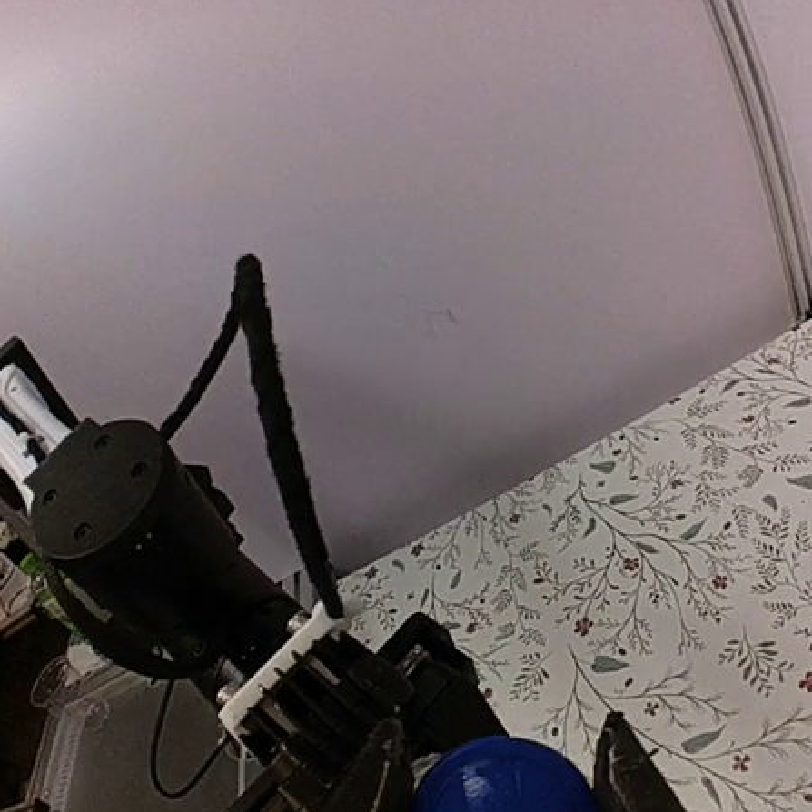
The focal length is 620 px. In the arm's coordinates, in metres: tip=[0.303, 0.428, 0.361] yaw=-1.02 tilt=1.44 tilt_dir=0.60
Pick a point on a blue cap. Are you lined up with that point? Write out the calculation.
Blue cap: at (502, 802)
Where the gripper would land if lowered vertically: (503, 744)
Gap right in the picture: about 0.002 m
Gap up in the picture: about -0.014 m
Picture right, in the arm's axes = (cos(yaw), sin(yaw)) = (cos(-1.02), sin(-1.02)) = (0.523, -0.852)
Picture up, in the arm's axes = (-sin(yaw), cos(yaw)) = (0.852, 0.523)
Move = gap right * picture right + gap up * picture up = 0.002 * (0.523, -0.852) + (-0.014) * (0.852, 0.523) = (-0.011, -0.009) m
Goal = tip + move = (0.303, 0.428) + (-0.011, -0.009) = (0.292, 0.419) m
Length of the move = sqrt((-0.011)^2 + (-0.009)^2) = 0.014 m
Lined up (within 0.02 m)? 0.014 < 0.02, so yes
